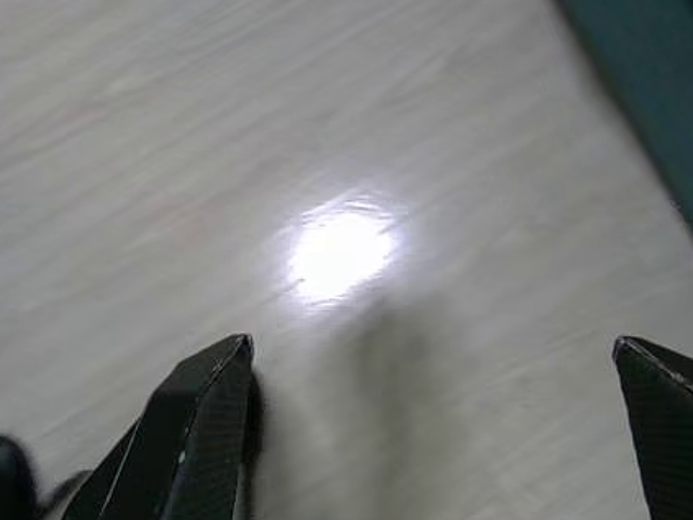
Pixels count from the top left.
1. Looking at this photo, what's the depth of the spot at pixel (123, 202)? Give it in mm. Number only.
668
2. Kindly provide the distance between the spot at pixel (315, 499) and the spot at pixel (123, 202). Give it in mm. Number only.
347
3. What's the distance to the spot at pixel (228, 69) from the camera position? Give it in mm. Number only.
677
4. What distance separates the spot at pixel (415, 143) from the spot at pixel (228, 69)? Give it in mm. Number only.
202
5. In this picture, how far from the camera is the spot at pixel (312, 140)? Give it in mm. Number only.
671
